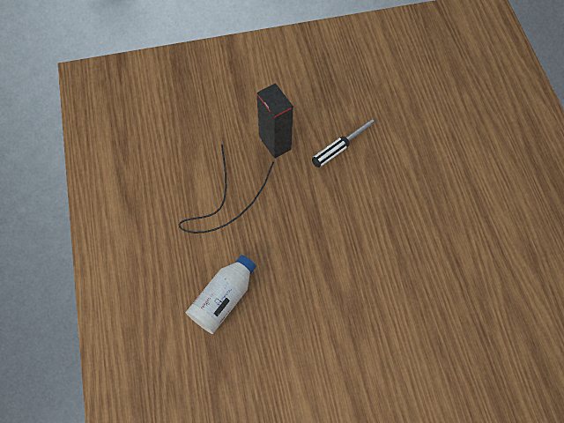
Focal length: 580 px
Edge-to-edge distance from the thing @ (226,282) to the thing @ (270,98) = 19.3 cm
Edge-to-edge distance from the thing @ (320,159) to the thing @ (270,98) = 4.1 cm
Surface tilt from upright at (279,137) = 0°
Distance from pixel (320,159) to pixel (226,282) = 26.9 cm
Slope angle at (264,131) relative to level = 90°
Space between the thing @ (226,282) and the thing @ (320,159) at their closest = 20.7 cm
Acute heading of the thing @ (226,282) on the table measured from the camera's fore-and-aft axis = 35°
